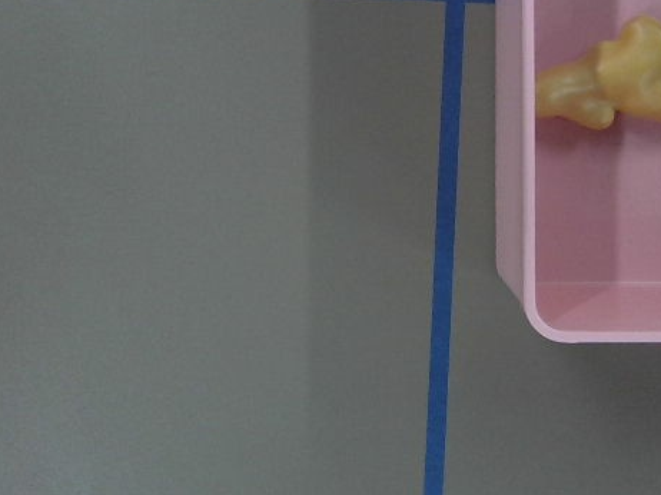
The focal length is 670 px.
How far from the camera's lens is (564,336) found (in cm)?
23.1

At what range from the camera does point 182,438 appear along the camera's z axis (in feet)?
1.136

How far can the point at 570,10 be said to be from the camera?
0.327 metres

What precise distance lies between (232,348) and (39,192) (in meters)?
0.124

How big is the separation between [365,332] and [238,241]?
79 mm

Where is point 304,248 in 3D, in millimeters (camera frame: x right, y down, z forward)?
(-13, 0, 339)

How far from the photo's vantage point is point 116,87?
341 mm

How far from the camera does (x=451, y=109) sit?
33.3cm

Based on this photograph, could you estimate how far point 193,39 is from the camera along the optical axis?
0.338 meters

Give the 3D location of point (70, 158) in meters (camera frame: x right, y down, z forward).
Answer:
(-0.130, -0.045, 0.343)

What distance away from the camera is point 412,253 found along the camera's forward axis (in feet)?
1.104

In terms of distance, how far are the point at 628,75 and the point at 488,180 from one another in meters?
0.083

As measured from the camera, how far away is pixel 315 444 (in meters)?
0.343

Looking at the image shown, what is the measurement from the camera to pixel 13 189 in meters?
0.345

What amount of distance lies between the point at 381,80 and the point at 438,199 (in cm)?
6.7

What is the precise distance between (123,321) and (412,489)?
0.169 m

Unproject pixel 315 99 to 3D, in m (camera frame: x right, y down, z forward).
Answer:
(-0.008, -0.075, 0.336)

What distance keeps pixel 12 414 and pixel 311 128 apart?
0.208 m
